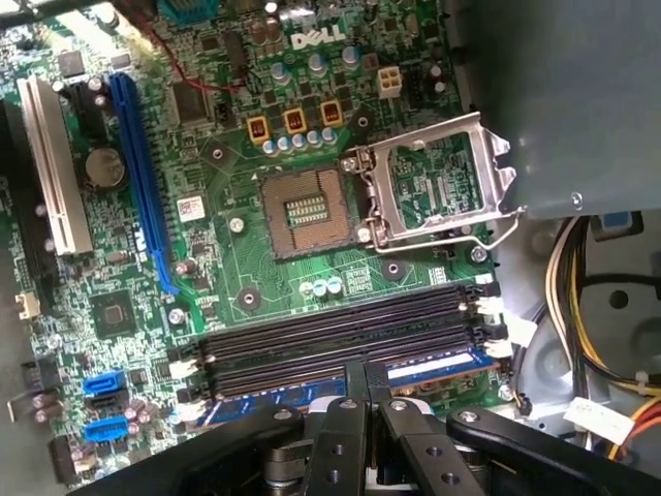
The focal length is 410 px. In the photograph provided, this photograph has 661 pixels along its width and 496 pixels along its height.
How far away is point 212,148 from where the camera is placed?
206mm

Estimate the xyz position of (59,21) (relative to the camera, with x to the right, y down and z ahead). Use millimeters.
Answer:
(-139, -118, 206)

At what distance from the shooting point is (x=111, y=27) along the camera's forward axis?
0.20 meters

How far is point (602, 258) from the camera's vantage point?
0.21 m

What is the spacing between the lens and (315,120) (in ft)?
0.67

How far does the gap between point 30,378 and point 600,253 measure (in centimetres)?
30.1

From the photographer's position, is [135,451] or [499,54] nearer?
[499,54]

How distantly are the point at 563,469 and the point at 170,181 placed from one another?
0.20 m

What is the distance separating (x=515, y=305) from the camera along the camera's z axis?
0.702 feet

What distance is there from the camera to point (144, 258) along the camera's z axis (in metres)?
0.21

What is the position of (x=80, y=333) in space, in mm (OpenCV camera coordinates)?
(-132, 42, 212)

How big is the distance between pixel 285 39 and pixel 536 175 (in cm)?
13.6

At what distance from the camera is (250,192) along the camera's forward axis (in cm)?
20.7

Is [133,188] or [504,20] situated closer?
[504,20]

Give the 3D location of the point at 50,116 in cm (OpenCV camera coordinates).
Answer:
(-13.7, -6.6, 19.7)

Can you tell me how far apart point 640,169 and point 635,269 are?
0.14 metres

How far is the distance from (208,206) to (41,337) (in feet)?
0.37

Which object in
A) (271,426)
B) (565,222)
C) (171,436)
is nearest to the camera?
(271,426)

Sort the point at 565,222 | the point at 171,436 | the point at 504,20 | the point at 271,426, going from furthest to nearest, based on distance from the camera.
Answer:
the point at 171,436
the point at 565,222
the point at 504,20
the point at 271,426

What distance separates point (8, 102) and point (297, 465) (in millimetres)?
224

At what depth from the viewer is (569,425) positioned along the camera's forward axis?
0.687ft

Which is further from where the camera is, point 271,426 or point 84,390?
point 84,390

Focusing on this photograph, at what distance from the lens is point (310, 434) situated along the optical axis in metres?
0.11
